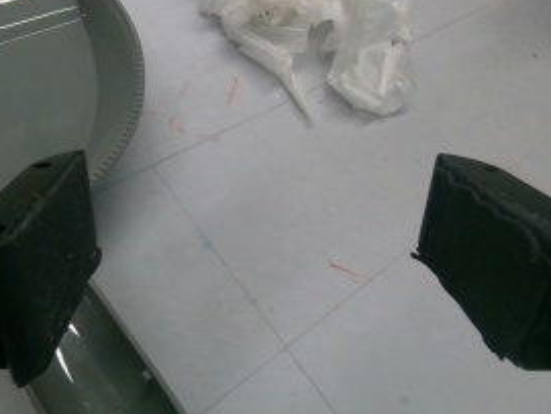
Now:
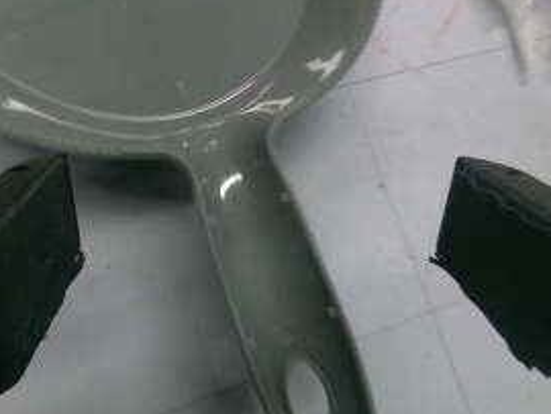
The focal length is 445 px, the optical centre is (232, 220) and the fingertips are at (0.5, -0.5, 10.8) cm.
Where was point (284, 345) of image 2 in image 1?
out of view
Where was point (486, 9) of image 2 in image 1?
[261, 77]
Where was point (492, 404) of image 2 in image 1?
out of view
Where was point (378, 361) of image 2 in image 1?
out of view
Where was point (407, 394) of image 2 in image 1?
out of view
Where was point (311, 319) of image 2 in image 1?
[139, 391]
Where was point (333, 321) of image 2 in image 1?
[153, 384]
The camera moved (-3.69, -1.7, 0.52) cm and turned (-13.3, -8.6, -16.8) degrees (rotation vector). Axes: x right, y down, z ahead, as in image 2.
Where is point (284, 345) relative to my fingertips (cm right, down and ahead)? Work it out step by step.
Same point in image 1: out of view, so can't triangulate
Depth ≈ 12.6 cm
Right of the camera = (x - centre x) × depth / focal length = (284 - 232) × 12.6 / 445 = 1.5 cm
Down from the camera = (y - centre y) × depth / focal length = (345 - 220) × 12.6 / 445 = 3.5 cm
Offset = (right, down, depth) - fingertips = (1.5, 3.5, 12.6) - (0.5, -0.5, 10.8) = (1.0, 4.0, 1.8) cm
Between the fingers? no
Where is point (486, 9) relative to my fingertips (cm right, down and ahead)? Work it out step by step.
Same point in image 1: (261, 77)
Lens distortion: small
Corrected for the turn = (261, 77) rotated by (13.3, 8.6, 16.8) degrees = (398, -26)
Shift in x = 398 - 486 = -88 px
Pixels from centre = 398 - 232 = 166 px
Depth = (focal length × move right - pixels from centre × move ahead) / shift = (445 × (-3.69) - 166 × 0.52) / (-88) = (-1642.05 - 86.32) / (-88) = -1728.37 / (-88) = 19.6 cm
Right of the camera ≈ 11.3 cm
Down from the camera ≈ -9.5 cm
Offset = (right, down, depth) - fingertips = (11.3, -9.5, 19.6) - (0.5, -0.5, 10.8) = (10.8, -9.0, 8.8) cm
Between the fingers? no
